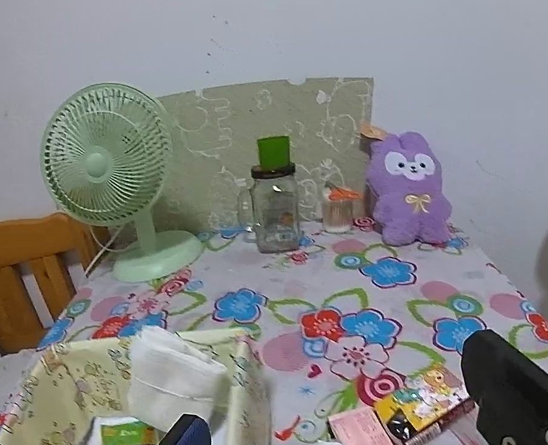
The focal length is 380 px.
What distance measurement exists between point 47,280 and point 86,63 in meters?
0.487

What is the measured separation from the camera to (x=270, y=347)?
400 mm

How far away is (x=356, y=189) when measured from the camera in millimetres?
736

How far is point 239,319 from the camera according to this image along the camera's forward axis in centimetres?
46.1

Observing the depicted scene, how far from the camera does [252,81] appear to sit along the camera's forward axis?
67.4cm

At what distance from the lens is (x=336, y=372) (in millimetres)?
349

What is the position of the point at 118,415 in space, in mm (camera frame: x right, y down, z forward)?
(-159, 169, 303)

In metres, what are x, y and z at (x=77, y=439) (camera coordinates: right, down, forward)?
(-0.198, 0.180, 0.273)

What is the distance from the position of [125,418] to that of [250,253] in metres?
0.375

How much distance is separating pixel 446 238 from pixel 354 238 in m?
0.162

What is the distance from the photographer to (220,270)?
0.594m

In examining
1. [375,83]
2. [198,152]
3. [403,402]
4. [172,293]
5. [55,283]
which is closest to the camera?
[403,402]

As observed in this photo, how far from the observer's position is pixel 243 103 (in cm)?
68.8

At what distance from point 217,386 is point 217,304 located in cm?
24.9

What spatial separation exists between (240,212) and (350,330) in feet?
1.341

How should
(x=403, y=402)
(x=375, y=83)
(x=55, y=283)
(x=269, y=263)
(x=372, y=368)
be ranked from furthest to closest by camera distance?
1. (x=55, y=283)
2. (x=375, y=83)
3. (x=269, y=263)
4. (x=372, y=368)
5. (x=403, y=402)

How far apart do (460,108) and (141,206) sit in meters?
0.608

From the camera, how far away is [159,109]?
1.638 feet

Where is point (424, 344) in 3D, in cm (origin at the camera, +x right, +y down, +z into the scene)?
(16.2, 13.0, 36.5)

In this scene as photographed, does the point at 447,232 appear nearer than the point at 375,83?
Yes

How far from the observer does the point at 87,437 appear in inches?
11.31

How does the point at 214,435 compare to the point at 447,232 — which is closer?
the point at 214,435

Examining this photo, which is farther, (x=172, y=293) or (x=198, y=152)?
(x=198, y=152)
